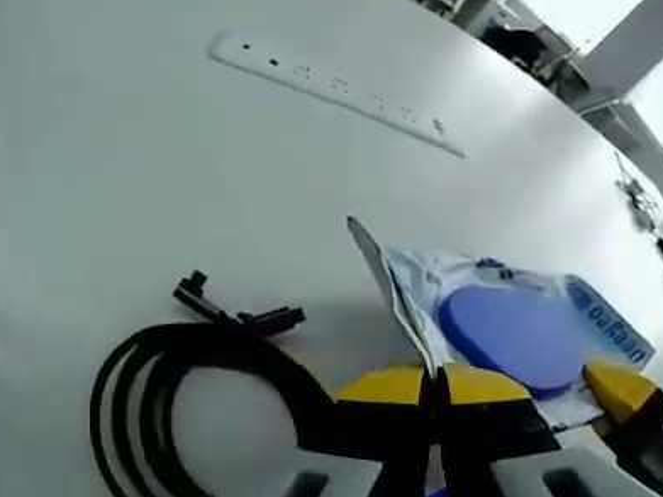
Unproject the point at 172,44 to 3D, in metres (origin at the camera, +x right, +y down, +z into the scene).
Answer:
(-0.155, -0.170, 0.262)

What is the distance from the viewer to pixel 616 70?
1844mm

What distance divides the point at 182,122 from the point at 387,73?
27.4 cm

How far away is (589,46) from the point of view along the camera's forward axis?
2.122 m

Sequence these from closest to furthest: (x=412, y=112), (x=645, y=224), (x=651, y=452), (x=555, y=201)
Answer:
(x=651, y=452) → (x=412, y=112) → (x=555, y=201) → (x=645, y=224)

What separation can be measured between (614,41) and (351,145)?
10.173 ft

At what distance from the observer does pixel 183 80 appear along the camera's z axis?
247 millimetres

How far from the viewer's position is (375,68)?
0.395m

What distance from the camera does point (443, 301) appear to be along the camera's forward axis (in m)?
0.172

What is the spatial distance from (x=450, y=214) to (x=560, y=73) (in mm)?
2601

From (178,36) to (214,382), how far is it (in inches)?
11.42

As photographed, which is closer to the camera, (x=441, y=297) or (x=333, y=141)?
(x=441, y=297)

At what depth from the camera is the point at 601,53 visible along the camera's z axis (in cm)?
199.5

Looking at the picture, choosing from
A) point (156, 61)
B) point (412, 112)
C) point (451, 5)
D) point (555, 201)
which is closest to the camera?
point (156, 61)

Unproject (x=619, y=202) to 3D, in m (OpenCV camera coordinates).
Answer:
(0.651, -0.094, 0.624)

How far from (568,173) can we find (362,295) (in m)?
0.531

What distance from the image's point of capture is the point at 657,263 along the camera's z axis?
0.554 meters

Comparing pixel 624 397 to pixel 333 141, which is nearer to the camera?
pixel 624 397

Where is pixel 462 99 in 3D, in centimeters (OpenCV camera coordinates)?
(18.3, -21.7, 46.4)

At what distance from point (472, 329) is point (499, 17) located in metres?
3.244

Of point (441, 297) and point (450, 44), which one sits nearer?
point (441, 297)

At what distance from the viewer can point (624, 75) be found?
5.814 feet

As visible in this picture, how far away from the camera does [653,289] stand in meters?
0.461
